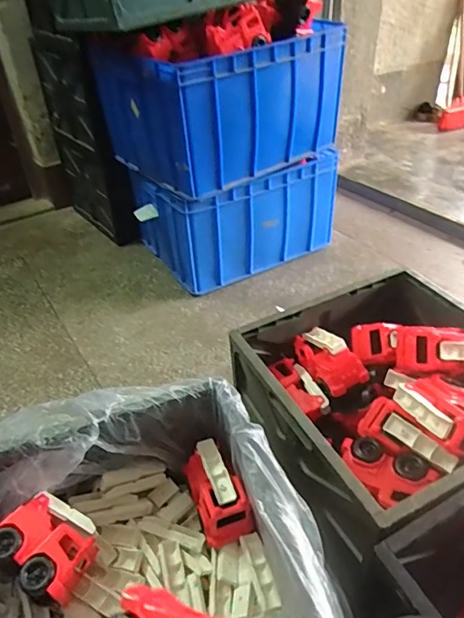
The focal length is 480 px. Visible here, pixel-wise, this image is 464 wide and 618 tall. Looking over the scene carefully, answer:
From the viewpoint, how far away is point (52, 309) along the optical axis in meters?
1.609

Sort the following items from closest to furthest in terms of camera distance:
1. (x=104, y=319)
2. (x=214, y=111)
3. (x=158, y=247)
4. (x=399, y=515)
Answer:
(x=399, y=515) < (x=214, y=111) < (x=104, y=319) < (x=158, y=247)

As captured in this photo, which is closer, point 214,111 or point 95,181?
point 214,111

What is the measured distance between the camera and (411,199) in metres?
2.100

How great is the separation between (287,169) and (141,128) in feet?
1.511

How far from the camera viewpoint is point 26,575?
670 mm

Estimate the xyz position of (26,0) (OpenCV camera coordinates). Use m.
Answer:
(-0.705, -1.058, 1.633)

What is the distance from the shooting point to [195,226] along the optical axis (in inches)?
56.79

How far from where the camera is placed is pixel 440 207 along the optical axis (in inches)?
79.89

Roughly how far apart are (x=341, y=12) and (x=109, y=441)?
189.5cm

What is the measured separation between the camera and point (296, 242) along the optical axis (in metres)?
1.734

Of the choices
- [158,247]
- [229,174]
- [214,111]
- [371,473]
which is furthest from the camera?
[158,247]

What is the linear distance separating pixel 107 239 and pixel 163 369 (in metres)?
0.950

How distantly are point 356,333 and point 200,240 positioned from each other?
0.673 m

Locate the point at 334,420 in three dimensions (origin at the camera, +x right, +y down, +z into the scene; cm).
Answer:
(20.1, 21.8, 93.1)

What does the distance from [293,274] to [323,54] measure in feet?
2.273

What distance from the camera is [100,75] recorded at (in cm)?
141.7

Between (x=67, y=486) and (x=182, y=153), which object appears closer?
(x=67, y=486)

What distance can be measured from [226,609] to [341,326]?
1.910 feet

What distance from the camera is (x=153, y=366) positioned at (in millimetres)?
1348

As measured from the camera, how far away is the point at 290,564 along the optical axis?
1.849ft

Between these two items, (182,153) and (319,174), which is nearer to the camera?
(182,153)

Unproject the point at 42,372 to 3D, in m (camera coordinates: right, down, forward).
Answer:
(-0.550, 0.183, 1.379)
